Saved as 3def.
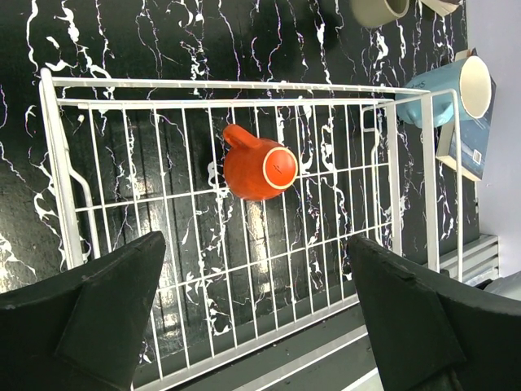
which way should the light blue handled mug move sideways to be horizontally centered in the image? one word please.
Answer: left
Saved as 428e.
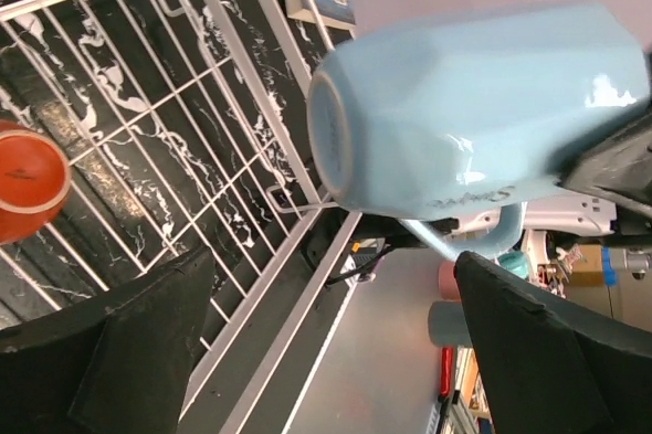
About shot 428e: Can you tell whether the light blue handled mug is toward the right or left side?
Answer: right
